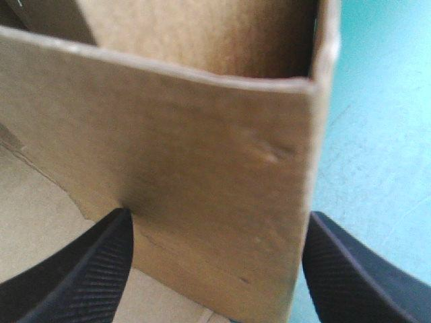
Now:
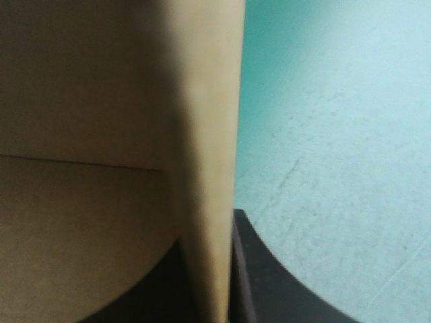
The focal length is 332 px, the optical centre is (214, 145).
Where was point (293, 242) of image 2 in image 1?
[338, 166]
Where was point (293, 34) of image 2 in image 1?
out of view
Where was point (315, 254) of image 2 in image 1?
[357, 176]
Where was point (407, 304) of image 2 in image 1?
out of view
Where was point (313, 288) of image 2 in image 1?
[353, 200]
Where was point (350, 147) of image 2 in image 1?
[401, 94]
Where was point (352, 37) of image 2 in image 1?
[413, 2]
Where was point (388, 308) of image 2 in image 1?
[420, 220]
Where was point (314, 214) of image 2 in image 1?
[360, 146]
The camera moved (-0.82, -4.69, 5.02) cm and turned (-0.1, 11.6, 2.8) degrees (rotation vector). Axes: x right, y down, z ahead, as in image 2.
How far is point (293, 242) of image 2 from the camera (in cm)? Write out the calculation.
Match in image 1: (338, 166)
Lens distortion: small
With the camera's turn undone = (338, 166) rotated by (0.1, -11.6, -2.8) degrees = (267, 160)
Parallax in y = 160 − 242 = -82 px
Pixels from centre = 160 − 145 = 15 px
Depth = (focal length × move down − pixels from centre × move ahead) / parallax = (332 × (-4.69) − 15 × 5.02) / (-82) = (-1557.08 − 75.3) / (-82) = -1632.38 / (-82) = 19.9 cm
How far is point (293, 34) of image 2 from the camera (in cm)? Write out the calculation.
Match in image 1: out of view, so can't triangulate
Estimated depth ≈ 29.6 cm
